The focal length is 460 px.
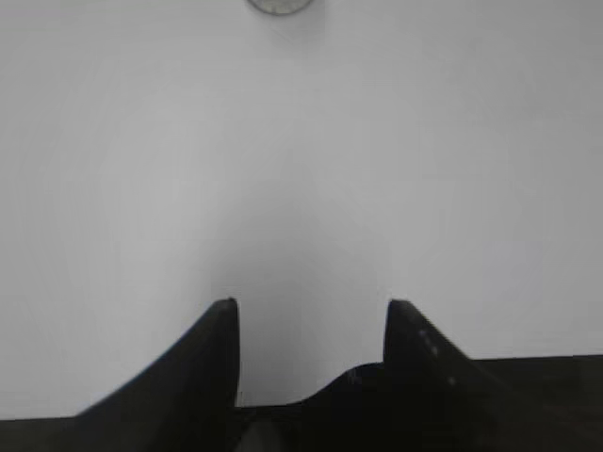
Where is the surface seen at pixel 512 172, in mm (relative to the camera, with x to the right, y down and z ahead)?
(160, -29, 355)

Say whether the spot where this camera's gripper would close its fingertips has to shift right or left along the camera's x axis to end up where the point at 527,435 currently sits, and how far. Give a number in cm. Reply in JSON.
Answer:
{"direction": "right", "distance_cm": 2.8}

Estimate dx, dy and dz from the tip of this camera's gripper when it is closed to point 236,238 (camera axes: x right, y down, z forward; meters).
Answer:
(-0.046, -0.017, 0.186)

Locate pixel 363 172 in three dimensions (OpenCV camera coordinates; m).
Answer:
(0.044, -0.027, 0.331)

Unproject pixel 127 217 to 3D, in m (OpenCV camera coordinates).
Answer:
(-0.111, 0.005, 0.296)

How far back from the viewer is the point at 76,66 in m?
0.307

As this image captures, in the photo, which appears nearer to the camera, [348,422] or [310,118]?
[348,422]

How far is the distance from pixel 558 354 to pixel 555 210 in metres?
0.106

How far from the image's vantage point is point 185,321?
29.2cm

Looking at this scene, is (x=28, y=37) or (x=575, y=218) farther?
(x=575, y=218)

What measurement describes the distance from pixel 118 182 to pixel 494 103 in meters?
0.282

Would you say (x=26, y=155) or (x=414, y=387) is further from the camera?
(x=26, y=155)

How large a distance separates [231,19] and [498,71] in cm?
21.1

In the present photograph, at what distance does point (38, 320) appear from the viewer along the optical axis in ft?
0.908

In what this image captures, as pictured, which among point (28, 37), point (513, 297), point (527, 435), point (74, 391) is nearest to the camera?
point (527, 435)

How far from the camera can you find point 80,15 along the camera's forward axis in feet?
1.028

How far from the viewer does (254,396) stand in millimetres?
293

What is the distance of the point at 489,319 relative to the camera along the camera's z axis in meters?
0.331

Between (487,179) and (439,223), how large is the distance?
0.053 m

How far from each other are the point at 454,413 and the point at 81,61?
1.042ft

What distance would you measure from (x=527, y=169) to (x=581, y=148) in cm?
5.4

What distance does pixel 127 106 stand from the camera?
0.308 meters

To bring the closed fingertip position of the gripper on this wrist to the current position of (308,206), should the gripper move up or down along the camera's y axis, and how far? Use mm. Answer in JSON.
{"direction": "up", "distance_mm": 38}

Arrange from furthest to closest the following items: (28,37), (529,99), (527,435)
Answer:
1. (529,99)
2. (28,37)
3. (527,435)

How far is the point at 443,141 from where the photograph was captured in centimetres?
34.8

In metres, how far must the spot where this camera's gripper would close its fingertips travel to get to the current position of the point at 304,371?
0.194

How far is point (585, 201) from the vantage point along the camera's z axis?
1.192ft
